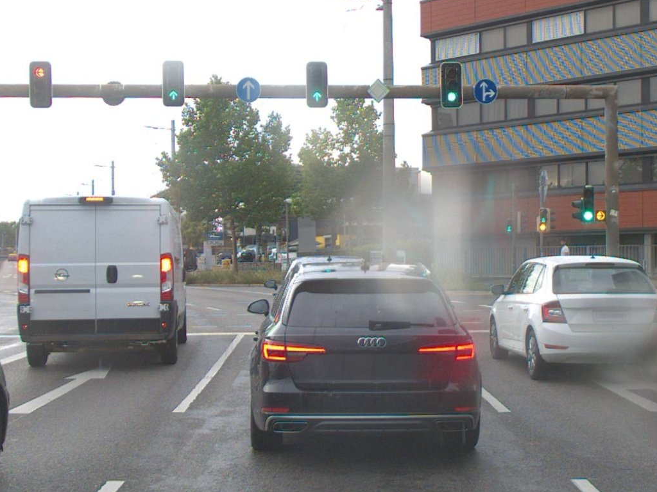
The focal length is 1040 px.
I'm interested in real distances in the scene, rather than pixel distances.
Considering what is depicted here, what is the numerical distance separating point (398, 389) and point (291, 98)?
18560 millimetres

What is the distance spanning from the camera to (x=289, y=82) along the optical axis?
2518 centimetres

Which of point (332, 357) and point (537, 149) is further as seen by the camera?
point (537, 149)

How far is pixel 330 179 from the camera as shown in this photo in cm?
4822

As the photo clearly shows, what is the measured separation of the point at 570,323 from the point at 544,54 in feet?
158

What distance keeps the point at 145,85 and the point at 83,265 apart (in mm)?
12186

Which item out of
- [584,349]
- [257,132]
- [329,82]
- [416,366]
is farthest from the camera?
[257,132]

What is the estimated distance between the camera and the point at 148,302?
13.8 metres

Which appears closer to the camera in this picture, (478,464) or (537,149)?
(478,464)

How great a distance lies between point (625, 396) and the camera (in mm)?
11816

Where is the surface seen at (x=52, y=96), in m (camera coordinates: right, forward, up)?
(-6.50, 24.70, 3.37)

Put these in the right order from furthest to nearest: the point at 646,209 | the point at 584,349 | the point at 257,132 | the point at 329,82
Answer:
the point at 257,132 → the point at 646,209 → the point at 329,82 → the point at 584,349

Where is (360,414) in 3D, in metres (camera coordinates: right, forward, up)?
(0.22, 7.19, -1.12)

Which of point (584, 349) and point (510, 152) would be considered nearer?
point (584, 349)

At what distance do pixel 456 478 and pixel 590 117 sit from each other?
50985 millimetres

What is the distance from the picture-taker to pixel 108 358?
15536 millimetres

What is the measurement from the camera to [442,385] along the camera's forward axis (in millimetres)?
7261

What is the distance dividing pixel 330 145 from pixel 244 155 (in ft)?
27.7

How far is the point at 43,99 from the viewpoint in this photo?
24806 millimetres

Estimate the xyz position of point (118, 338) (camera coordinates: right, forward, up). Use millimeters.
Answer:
(-2745, 13668, -1161)

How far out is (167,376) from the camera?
13.0 m

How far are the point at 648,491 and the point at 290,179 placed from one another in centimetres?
4884

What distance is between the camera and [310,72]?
24.9m
